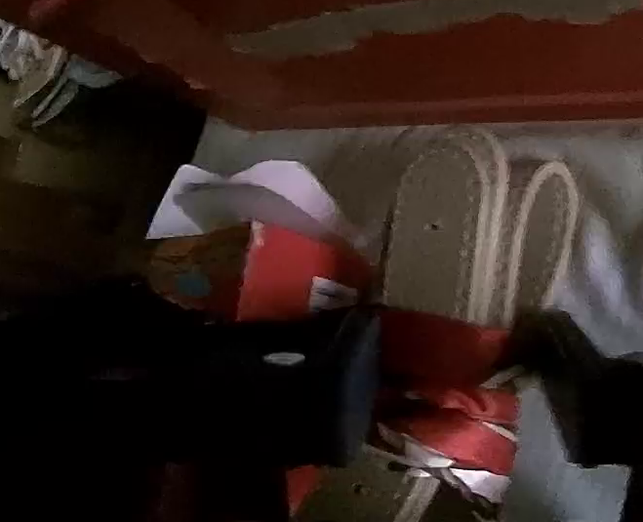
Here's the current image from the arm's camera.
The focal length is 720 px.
Q: Checking: how far is point [350, 6] from my camera right now? Give it in centimeters.
A: 14.1 centimetres
Q: Estimate depth: point [506, 100]. Give it in centimeters.
A: 17.1 centimetres
Q: What's the distance to point [216, 55] from the camera position? Give it in centimeters.
A: 20.4 centimetres
Q: How far is point [294, 170] from where the picture was taken? Give it in centimeters.
A: 21.4 centimetres
Q: Distance from camera: which is greater, point [251, 116] or point [399, 421]?
A: Point [251, 116]
Q: Depth reading at point [597, 474]? Give it in centimeters.
A: 14.7 centimetres
